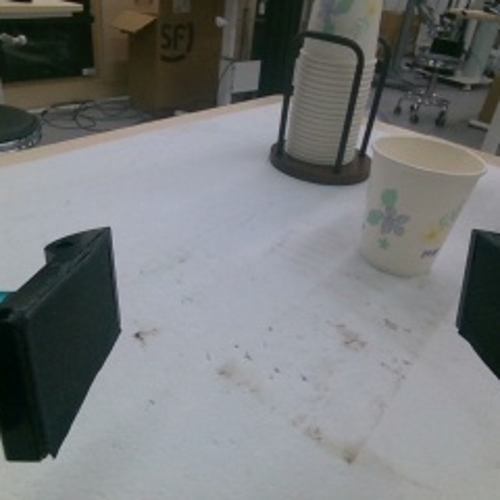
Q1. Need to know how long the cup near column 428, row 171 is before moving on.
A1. 9.6 centimeters

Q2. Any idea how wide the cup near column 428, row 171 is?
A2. 5.6 centimeters

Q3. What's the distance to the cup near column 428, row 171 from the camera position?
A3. 26.4 centimeters

